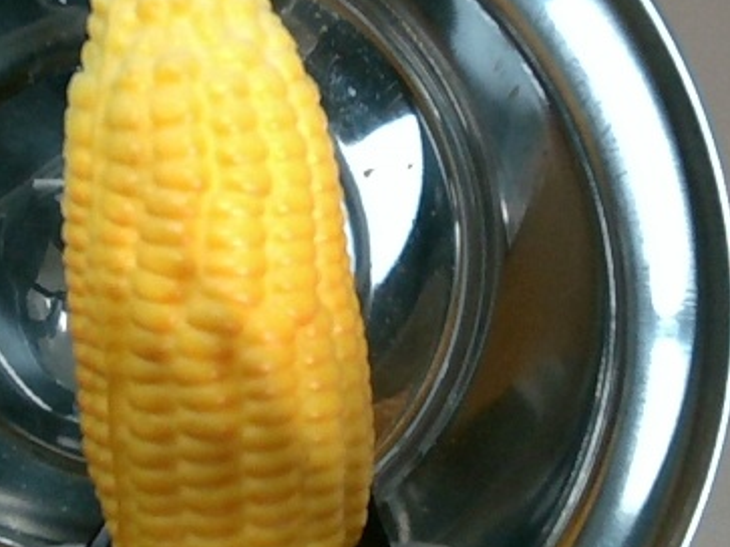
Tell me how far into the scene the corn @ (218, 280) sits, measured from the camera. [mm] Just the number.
109
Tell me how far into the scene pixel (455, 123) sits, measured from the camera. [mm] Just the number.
187
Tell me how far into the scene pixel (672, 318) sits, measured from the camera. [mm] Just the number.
154
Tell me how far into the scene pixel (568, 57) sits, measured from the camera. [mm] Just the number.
137
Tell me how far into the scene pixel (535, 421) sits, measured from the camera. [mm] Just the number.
178
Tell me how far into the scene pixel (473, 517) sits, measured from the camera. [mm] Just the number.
183
